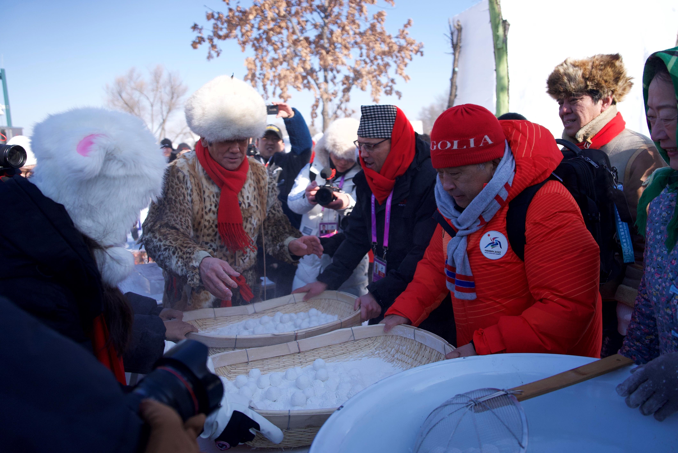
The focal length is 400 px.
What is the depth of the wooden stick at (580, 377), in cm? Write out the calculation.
Endpoints: (515, 395), (628, 357)
Actual size ≈ 30.3 cm
Apparent size = √((628 - 515)² + (395 - 357)²) = 119 px
Distance = focal length × actual size / apparent size = 400 × 30.3 / 119 = 101.8 cm
